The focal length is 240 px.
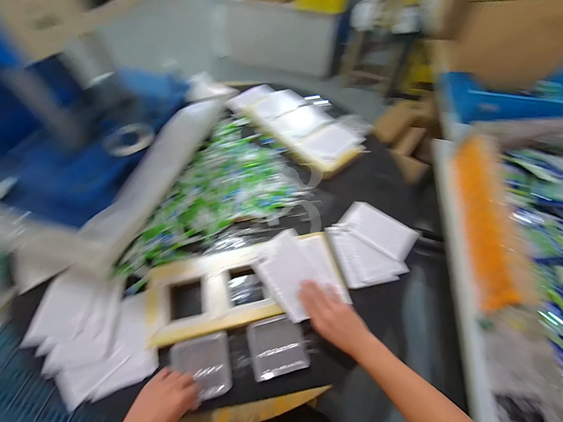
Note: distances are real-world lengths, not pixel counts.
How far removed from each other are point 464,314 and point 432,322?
0.79 metres

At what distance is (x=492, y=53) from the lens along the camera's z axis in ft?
2.81

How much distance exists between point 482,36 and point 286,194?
2.832ft

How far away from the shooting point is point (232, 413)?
0.46 metres

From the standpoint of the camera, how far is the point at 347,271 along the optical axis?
0.59 metres

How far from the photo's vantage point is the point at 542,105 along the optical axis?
83.5 cm

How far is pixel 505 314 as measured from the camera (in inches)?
19.52

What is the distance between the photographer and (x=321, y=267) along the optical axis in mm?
542

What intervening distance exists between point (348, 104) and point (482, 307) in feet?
7.75

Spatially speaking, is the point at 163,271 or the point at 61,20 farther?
the point at 163,271

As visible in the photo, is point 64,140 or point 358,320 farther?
point 64,140

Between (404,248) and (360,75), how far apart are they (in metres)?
2.22

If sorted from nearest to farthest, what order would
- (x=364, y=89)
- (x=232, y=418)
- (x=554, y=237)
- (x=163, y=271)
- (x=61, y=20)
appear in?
(x=61, y=20)
(x=232, y=418)
(x=163, y=271)
(x=554, y=237)
(x=364, y=89)

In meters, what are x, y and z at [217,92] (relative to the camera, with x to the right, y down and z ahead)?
(-0.221, -0.407, 0.826)

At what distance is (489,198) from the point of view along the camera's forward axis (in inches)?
23.99

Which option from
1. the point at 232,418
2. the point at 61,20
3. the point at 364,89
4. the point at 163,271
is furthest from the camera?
the point at 364,89

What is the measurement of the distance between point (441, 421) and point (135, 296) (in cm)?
61.1

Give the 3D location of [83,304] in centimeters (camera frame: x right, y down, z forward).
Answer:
(-44.2, 20.8, 53.6)

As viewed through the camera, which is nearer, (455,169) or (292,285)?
(292,285)

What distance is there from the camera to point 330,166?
0.72 m

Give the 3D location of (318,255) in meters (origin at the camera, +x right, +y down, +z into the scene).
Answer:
(0.085, 0.102, 0.559)

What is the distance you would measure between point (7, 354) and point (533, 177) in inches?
68.75

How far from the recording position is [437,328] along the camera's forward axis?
1.18 meters
